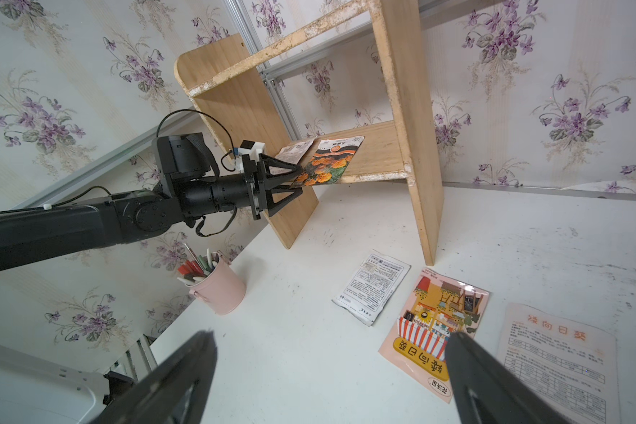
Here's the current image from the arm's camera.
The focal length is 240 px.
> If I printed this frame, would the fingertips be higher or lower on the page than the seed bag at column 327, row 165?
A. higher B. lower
B
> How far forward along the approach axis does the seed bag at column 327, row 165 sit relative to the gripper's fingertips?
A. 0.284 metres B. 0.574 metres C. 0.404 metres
C
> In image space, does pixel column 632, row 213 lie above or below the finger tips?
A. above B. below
A
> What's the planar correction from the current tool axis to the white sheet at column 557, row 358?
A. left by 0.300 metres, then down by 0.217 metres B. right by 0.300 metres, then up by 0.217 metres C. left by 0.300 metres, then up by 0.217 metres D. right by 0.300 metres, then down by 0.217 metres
D
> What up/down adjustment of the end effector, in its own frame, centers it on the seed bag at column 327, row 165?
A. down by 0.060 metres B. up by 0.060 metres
A
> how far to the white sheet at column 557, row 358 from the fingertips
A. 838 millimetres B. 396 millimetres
B
